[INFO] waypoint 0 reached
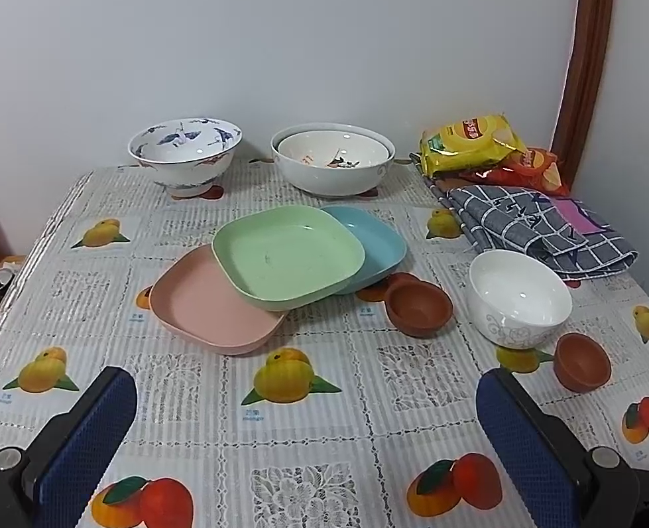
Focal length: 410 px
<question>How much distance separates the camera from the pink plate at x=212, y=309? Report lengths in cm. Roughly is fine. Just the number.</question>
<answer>42</answer>
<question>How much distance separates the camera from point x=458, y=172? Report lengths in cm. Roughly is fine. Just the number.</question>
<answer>69</answer>
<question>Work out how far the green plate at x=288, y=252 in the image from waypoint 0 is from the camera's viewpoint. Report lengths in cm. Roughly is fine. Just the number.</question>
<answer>45</answer>
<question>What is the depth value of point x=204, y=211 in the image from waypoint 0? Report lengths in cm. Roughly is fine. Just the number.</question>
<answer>57</answer>
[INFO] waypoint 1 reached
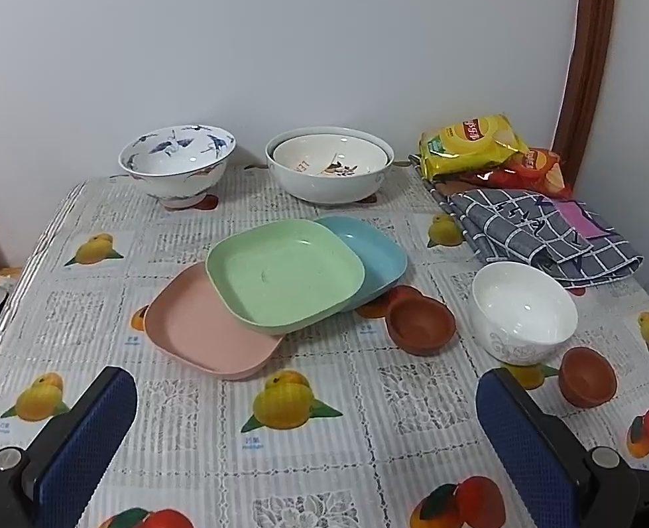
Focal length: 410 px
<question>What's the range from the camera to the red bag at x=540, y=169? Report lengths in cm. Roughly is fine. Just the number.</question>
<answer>62</answer>
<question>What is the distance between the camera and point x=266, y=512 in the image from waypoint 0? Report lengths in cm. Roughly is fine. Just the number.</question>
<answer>26</answer>
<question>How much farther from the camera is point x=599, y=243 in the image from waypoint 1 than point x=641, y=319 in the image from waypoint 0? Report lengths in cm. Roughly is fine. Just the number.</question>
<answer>7</answer>
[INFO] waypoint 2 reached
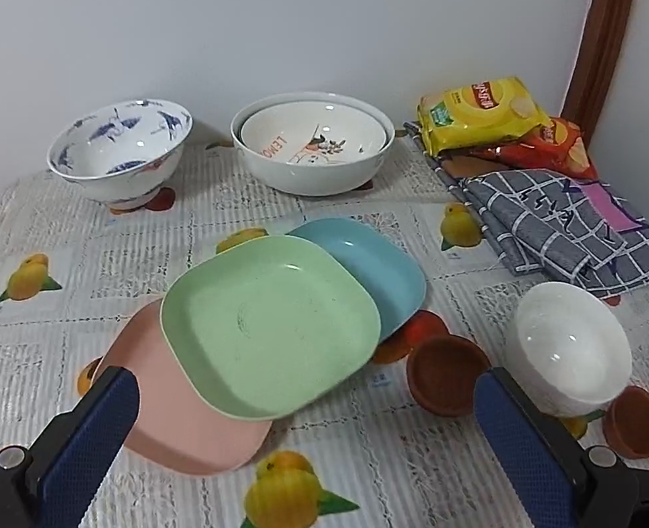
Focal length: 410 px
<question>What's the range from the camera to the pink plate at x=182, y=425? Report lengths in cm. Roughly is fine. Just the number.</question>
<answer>28</answer>
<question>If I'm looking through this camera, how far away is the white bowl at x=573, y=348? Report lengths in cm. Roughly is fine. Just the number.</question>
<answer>32</answer>
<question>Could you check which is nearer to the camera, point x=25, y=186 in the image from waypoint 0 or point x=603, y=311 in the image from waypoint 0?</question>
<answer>point x=603, y=311 in the image from waypoint 0</answer>
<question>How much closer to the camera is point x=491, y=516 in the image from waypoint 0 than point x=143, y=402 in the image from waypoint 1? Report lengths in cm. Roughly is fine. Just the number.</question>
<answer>7</answer>
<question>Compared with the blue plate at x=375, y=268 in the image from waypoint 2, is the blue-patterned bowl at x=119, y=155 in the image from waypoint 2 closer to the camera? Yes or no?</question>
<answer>No</answer>
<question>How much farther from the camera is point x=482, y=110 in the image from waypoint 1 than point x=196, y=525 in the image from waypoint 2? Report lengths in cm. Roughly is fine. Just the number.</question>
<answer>49</answer>
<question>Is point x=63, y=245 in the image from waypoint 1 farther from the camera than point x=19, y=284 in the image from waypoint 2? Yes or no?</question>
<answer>Yes</answer>
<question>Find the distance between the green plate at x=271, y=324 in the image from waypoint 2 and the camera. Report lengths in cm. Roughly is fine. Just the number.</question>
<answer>31</answer>
